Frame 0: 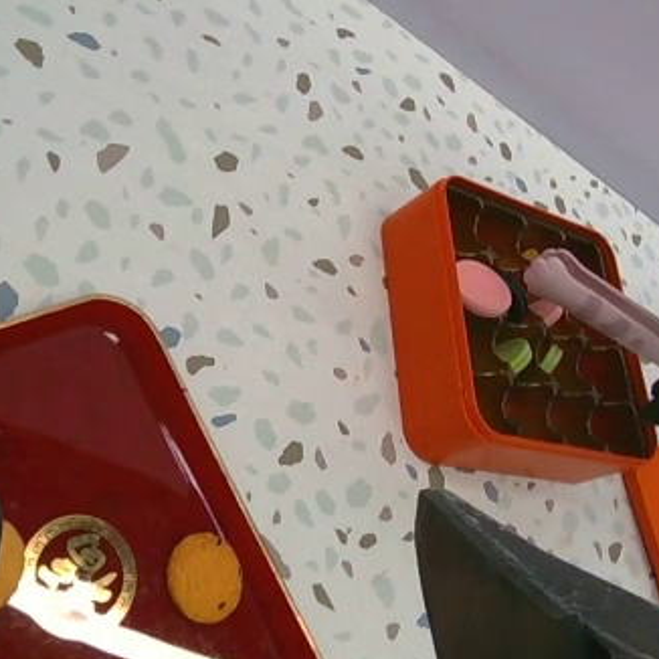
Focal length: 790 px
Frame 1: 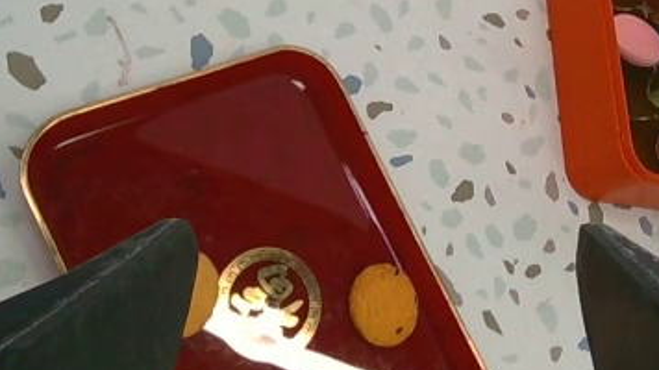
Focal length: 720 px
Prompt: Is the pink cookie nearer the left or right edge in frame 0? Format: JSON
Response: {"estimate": "right"}

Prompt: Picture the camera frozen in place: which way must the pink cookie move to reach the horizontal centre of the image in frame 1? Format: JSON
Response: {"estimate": "left"}

